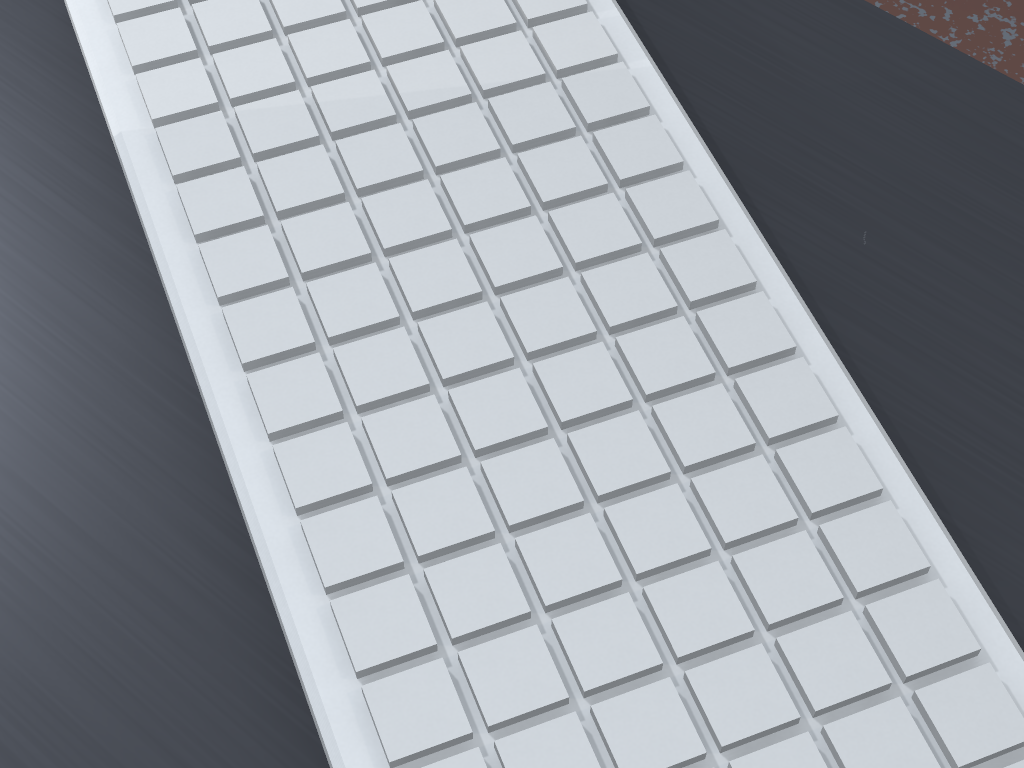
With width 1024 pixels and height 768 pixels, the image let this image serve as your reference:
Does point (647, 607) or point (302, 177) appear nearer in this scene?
point (647, 607)

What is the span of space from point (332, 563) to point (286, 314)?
0.06m

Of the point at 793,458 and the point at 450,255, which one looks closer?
the point at 793,458

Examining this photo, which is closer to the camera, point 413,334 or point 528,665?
point 528,665

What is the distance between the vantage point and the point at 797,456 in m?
0.34

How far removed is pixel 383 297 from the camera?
0.36 m

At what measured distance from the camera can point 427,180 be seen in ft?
1.25

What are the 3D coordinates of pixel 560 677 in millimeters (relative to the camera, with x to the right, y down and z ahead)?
(9, 54, 309)

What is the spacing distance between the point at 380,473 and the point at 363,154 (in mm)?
86

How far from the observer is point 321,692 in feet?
1.02

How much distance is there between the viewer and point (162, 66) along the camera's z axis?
1.329 feet

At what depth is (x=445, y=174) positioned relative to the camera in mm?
382

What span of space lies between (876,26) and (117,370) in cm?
21.4

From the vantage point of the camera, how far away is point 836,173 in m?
0.41

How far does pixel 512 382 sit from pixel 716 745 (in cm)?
8.8

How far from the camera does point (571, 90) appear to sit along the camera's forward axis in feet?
1.30

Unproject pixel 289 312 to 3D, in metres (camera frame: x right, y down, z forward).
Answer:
(-0.048, -0.015, 0.358)
